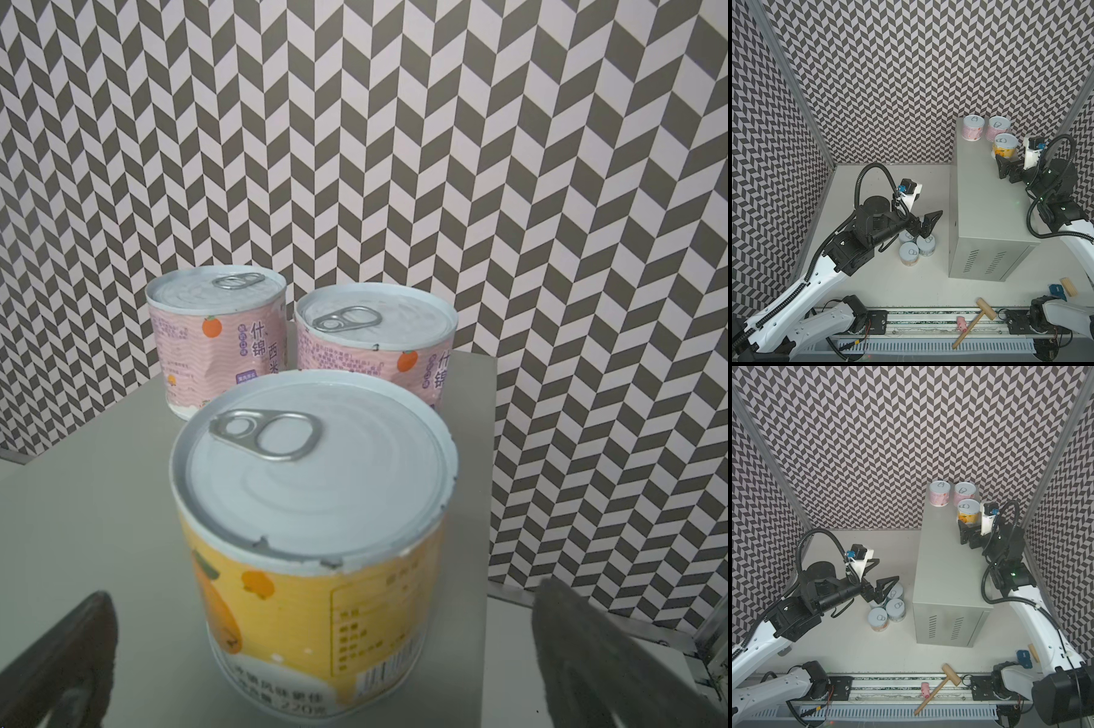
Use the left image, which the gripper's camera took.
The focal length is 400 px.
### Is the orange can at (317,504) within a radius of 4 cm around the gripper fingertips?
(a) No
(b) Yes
b

